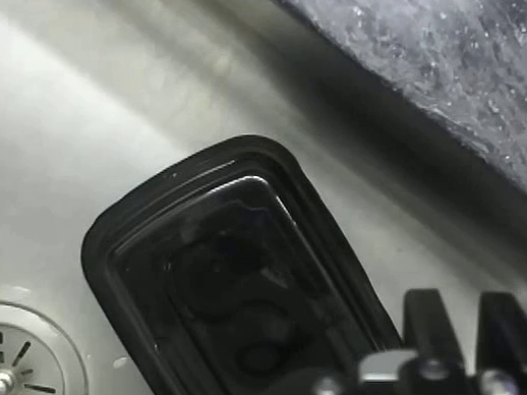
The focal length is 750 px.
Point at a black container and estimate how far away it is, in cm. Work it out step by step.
Pixel: (227, 279)
Edge pixels: (126, 348), (337, 226)
Span in the image = sqrt((337 - 126)**2 + (348 - 226)**2) = 244 px
Actual span ~ 15.4 cm
Depth = focal length * actual span / span in the image = 750 * 15.4 / 244 = 47.3 cm
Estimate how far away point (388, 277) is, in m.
0.51
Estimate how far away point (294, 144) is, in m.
0.49
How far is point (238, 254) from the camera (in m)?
0.46
